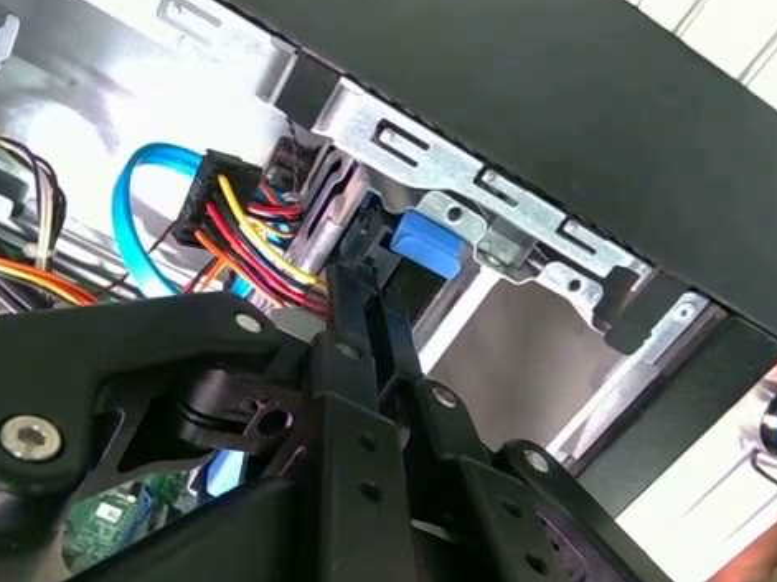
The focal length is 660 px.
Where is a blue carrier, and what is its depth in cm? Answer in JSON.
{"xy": [421, 244], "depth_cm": 15.0}
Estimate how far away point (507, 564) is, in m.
0.08
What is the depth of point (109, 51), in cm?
27.6
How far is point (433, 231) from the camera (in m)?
0.15
